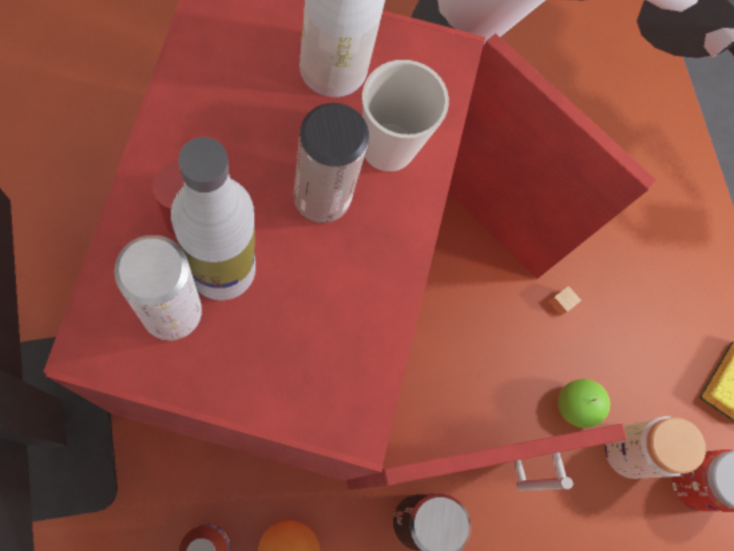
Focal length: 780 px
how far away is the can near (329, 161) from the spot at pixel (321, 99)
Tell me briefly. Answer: Estimated: 182 mm.
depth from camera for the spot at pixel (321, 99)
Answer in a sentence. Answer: It's about 749 mm away.
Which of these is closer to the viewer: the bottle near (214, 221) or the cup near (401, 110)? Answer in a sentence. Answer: The nearer one is the bottle.
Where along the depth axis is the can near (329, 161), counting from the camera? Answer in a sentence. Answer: It's roughly 587 mm from the lens.
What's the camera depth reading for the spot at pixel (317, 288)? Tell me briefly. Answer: 696 mm from the camera.
